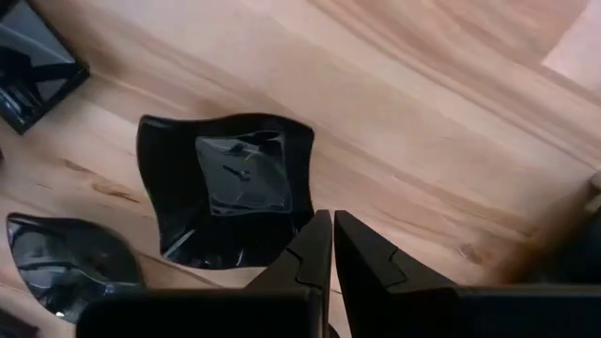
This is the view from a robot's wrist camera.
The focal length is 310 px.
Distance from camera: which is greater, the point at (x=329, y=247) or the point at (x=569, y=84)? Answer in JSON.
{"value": "point at (x=569, y=84)"}
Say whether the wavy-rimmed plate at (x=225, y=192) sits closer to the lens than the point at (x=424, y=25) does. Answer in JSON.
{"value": false}
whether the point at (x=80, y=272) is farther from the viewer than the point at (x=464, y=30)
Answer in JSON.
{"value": true}
